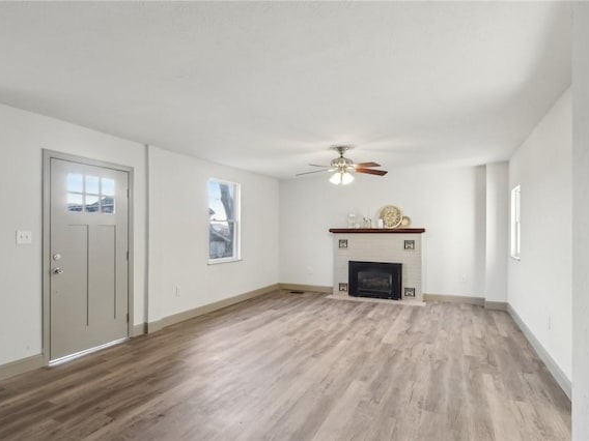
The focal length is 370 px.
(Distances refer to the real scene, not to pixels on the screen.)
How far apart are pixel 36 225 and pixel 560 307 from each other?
15.3 ft

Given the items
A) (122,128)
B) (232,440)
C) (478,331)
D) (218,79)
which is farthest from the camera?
(478,331)

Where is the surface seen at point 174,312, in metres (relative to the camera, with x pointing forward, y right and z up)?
(5.01, -1.64, -1.26)

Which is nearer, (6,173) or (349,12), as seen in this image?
(349,12)

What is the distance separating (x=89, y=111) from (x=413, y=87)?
110 inches

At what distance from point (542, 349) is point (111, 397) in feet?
12.9

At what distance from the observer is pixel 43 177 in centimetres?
343

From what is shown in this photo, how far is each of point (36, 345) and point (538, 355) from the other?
487cm

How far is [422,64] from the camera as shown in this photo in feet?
7.87

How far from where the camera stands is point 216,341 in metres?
4.18

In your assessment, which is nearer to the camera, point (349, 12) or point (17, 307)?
point (349, 12)

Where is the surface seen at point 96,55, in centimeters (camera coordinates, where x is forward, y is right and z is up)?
(225, -122, 102)

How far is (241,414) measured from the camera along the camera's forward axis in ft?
8.34

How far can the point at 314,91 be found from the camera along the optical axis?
9.35ft

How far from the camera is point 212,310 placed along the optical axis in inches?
225

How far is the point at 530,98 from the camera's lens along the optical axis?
302 centimetres

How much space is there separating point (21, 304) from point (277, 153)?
11.0ft

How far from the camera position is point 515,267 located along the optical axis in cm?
506

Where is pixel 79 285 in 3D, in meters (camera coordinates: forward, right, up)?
(3.79, -2.24, -0.68)

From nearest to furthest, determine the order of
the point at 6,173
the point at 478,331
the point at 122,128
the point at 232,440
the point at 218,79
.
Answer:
the point at 232,440 → the point at 218,79 → the point at 6,173 → the point at 122,128 → the point at 478,331

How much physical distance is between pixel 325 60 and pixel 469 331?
3.89 meters

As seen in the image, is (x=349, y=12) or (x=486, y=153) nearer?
(x=349, y=12)

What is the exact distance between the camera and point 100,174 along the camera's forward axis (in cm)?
404
